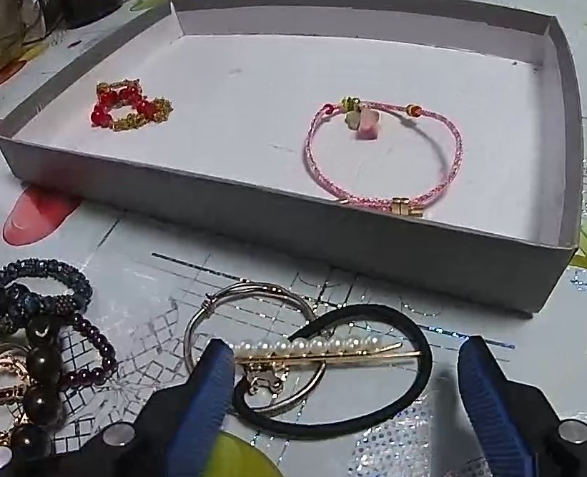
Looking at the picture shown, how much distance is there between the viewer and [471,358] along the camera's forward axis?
10.5 centimetres

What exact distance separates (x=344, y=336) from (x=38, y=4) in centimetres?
53.1

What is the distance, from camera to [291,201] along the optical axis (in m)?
0.14

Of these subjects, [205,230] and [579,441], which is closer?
[579,441]

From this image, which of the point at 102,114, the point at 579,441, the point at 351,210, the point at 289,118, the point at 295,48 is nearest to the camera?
the point at 579,441

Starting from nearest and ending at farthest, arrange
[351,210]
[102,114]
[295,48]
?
[351,210] → [102,114] → [295,48]

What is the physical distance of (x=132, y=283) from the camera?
171 mm

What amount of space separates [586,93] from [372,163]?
0.15 m

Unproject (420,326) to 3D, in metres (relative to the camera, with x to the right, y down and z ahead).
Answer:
(0.041, 0.029, 0.139)

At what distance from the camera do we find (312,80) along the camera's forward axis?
0.812 feet

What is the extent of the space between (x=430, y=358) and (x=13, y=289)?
0.16m

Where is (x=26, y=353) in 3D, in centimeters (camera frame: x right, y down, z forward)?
(-10.6, 4.4, 14.6)

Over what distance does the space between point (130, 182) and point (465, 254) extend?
0.13 meters

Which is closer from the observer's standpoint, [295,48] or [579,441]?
[579,441]

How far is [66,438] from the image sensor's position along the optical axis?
129mm

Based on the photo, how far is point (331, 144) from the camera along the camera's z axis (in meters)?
0.20

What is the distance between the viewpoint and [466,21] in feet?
0.77

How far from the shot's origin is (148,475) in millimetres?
70

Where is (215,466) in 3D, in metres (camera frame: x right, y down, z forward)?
(-0.025, 0.068, 0.118)

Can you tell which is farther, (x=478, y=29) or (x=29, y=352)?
(x=478, y=29)

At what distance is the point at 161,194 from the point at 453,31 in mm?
205

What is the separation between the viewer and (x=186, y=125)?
237 mm

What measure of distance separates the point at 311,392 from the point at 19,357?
0.12 metres
